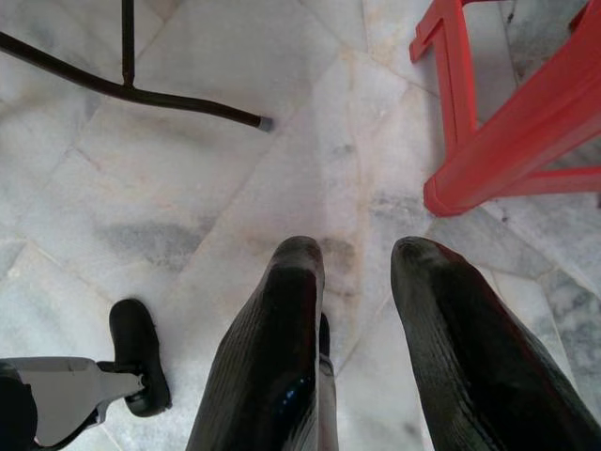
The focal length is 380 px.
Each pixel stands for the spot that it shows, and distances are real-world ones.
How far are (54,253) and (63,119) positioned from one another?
25.7 cm

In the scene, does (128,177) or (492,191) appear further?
(128,177)

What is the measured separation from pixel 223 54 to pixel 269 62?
0.092 m

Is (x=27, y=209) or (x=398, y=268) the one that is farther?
(x=27, y=209)

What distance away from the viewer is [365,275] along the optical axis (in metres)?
0.653

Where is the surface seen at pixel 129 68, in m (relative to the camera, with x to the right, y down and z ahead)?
(-0.267, -0.238, 0.581)

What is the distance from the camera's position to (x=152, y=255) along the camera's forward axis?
0.673m

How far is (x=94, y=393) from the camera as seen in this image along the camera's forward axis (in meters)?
0.446

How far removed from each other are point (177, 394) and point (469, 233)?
0.570 m

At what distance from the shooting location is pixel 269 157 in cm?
69.3

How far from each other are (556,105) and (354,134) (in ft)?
1.201

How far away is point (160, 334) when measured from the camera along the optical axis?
652mm

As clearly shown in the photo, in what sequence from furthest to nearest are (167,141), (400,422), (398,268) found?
(167,141) → (400,422) → (398,268)

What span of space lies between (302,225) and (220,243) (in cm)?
15.0

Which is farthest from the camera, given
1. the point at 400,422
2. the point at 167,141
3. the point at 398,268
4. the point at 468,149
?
the point at 167,141

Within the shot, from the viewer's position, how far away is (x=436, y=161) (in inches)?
26.69

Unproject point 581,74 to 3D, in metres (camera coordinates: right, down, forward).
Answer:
(0.244, -0.129, 0.330)

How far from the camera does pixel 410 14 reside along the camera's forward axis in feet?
2.382

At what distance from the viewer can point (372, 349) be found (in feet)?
2.083

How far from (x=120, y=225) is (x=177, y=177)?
13.5 centimetres

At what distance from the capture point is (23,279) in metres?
0.679

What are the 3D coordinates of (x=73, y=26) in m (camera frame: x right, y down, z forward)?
(-0.459, -0.392, 0.754)

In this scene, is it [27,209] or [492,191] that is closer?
[492,191]
